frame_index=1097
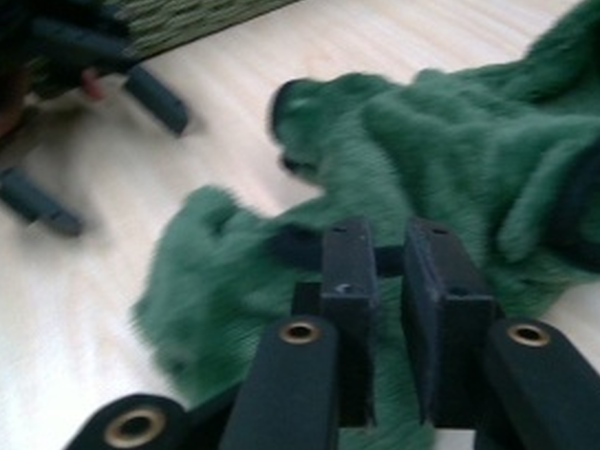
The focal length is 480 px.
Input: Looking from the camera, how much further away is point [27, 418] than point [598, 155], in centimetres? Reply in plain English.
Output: Around 5.0 cm deeper.
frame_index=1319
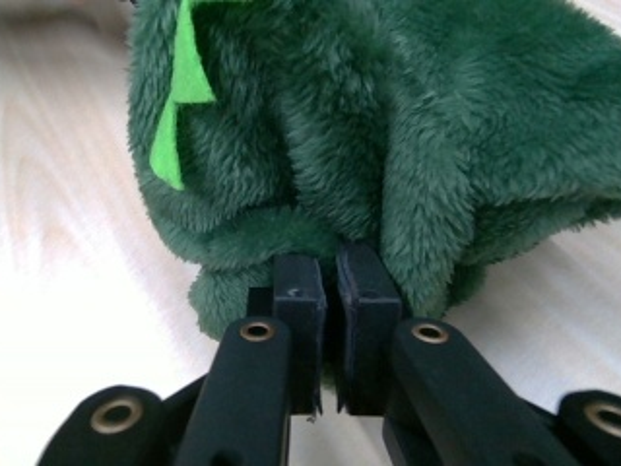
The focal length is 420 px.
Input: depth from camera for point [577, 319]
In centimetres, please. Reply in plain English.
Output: 12.3 cm, roughly.
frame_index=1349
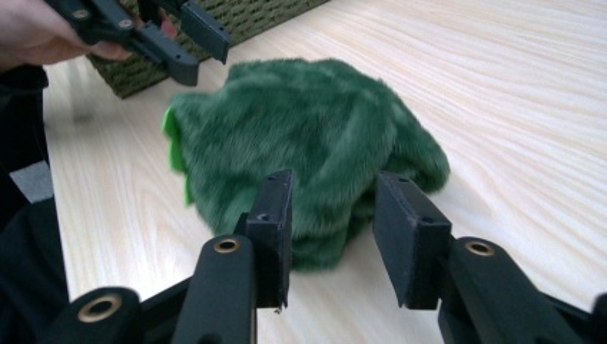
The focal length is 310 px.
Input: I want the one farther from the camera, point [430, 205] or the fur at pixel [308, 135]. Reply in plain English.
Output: I think the fur at pixel [308, 135].
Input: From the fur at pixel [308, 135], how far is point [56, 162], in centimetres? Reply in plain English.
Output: Roughly 27.9 cm.
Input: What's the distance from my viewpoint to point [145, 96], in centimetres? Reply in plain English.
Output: Roughly 35.1 cm.
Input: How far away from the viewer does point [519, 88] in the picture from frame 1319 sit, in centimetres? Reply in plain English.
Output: About 7.8 cm from the camera.
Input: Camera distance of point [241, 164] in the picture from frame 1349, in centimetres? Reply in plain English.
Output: Roughly 17.3 cm.
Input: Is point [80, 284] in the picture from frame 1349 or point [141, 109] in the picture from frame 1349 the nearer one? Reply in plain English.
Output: Point [80, 284] in the picture from frame 1349 is nearer.
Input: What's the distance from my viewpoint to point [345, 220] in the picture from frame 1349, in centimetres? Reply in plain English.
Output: It's 16.5 cm away.
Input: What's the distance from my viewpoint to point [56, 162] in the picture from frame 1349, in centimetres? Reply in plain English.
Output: Roughly 30.3 cm from the viewpoint.
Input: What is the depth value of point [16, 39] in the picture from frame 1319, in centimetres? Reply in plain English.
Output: Its depth is about 21.6 cm.
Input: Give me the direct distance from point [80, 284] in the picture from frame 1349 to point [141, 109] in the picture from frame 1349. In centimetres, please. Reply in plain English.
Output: Roughly 19.3 cm.
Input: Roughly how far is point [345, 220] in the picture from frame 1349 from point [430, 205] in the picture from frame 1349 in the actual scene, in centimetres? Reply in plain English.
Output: About 8.5 cm apart.
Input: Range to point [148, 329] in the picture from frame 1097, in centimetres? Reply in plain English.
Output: The depth is 16.3 cm.
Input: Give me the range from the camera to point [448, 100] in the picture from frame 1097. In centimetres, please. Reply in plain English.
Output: Around 19.0 cm.
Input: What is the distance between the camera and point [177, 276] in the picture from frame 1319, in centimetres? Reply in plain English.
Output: The camera is 13.7 cm from point [177, 276] in the picture from frame 1319.
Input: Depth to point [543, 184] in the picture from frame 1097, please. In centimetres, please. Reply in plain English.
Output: It's 14.8 cm away.
